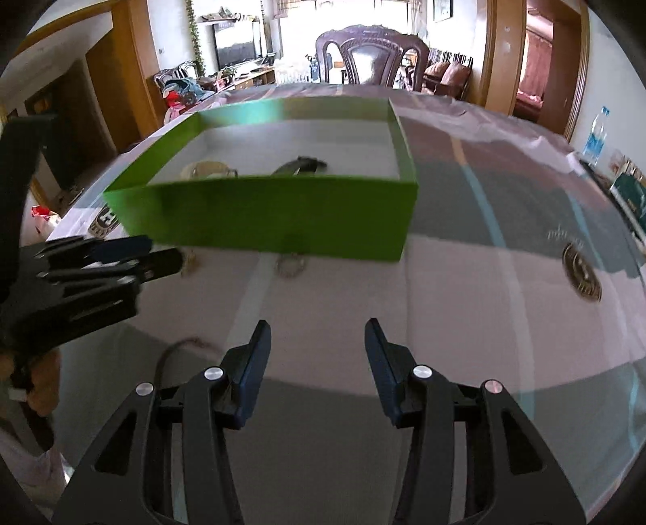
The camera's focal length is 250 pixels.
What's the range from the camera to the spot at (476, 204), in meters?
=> ~0.232 m
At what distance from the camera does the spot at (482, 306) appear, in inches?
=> ~6.2 in
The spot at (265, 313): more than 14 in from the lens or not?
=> Nope
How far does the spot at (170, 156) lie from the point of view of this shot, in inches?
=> ~10.3 in
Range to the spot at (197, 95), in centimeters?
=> ~221.0 cm
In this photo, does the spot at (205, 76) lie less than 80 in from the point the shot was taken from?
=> Nope
